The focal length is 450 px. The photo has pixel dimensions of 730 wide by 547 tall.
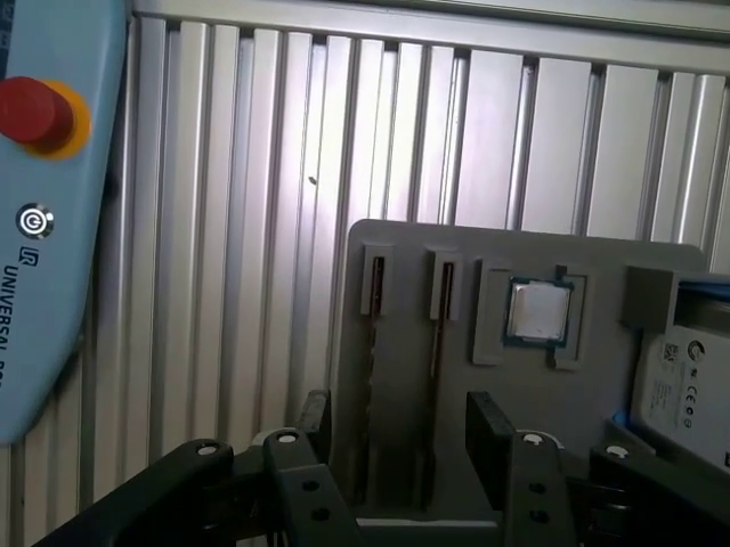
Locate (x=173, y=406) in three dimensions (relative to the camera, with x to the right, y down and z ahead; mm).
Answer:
(-113, 75, 264)

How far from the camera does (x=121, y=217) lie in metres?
0.251

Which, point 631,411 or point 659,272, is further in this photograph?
point 631,411

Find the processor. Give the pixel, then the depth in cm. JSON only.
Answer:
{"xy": [537, 309], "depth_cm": 24.6}

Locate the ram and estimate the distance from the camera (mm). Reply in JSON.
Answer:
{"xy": [437, 366], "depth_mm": 255}

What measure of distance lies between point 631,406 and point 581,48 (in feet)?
0.680

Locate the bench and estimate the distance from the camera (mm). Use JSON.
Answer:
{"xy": [227, 171], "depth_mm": 251}

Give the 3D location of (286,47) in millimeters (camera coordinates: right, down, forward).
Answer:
(-43, -127, 246)

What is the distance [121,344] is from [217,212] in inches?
3.76

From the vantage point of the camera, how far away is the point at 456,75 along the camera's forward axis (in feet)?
0.822

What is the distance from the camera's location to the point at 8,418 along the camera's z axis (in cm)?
22.9

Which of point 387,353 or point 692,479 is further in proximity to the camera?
point 387,353

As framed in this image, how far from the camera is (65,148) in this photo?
214 millimetres

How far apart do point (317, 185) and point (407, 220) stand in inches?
2.15

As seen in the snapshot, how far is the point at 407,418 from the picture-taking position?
0.259m

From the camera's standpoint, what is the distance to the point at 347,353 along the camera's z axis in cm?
25.6

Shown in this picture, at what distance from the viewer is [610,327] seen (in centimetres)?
25.8

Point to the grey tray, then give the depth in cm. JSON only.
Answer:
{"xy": [593, 256], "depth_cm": 25.5}

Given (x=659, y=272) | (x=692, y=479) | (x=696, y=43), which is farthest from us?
(x=696, y=43)

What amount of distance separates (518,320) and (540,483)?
0.168 meters

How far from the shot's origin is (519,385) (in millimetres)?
260
